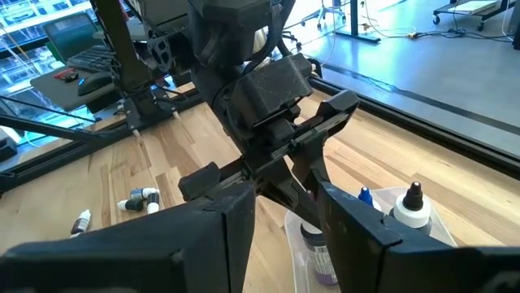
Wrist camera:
If the wrist camera were remounted upside down, on which side of the white cap at <412, 218> would the gripper show up in its photos, right or left?
=> right
Viewed in portrait after a clockwise quarter-turn, does the white cap at <412, 218> lie toward the bottom or top?
=> bottom
